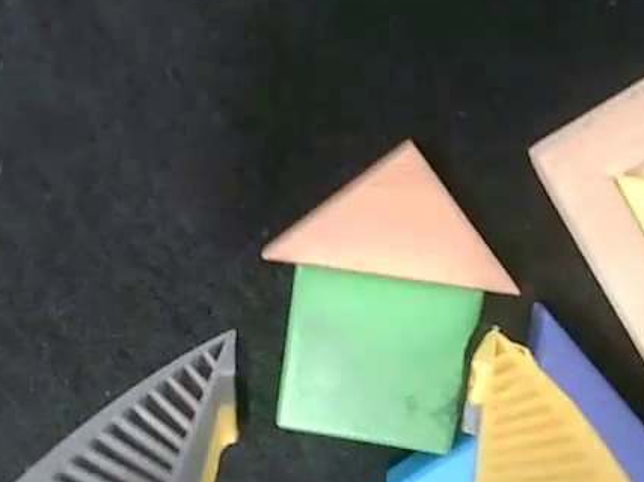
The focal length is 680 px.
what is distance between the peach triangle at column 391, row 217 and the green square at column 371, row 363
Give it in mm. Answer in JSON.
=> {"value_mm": 29}
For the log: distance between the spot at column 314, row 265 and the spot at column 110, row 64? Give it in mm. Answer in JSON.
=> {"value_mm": 52}
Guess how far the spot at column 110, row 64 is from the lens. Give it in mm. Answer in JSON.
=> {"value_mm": 121}
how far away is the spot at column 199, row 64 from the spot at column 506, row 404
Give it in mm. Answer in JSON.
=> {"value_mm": 77}
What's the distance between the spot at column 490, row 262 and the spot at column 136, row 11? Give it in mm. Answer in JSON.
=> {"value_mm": 78}
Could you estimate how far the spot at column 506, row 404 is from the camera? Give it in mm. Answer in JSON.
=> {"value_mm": 111}
